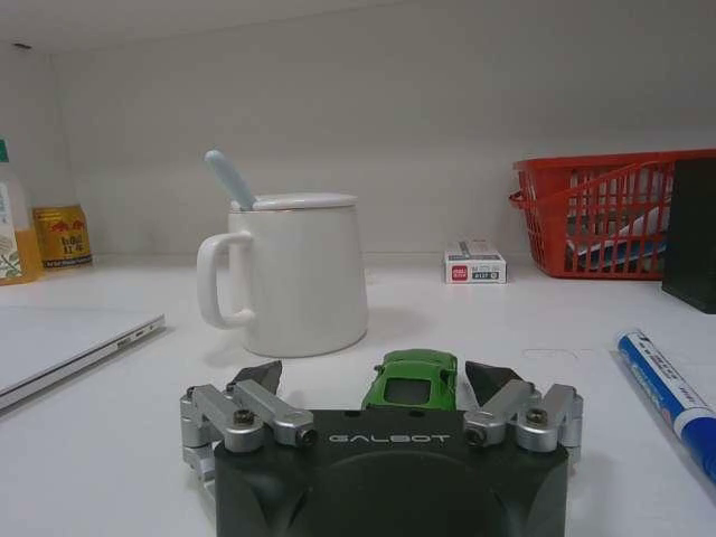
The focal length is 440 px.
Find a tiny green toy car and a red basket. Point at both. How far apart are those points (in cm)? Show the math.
Tiny green toy car: pixel (416, 377), depth ≈ 18.9 cm
Red basket: pixel (595, 209), depth ≈ 41.2 cm
Difference across the image ≈ 22.8 cm
Depth difference = 41.2 - 18.9 = 22.3 cm
Distance = √(difference across the image² + depth difference²) = √(22.8² + 22.3²) = 31.9 cm
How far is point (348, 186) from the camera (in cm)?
62.6
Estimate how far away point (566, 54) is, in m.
0.53
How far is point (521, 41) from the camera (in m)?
0.54
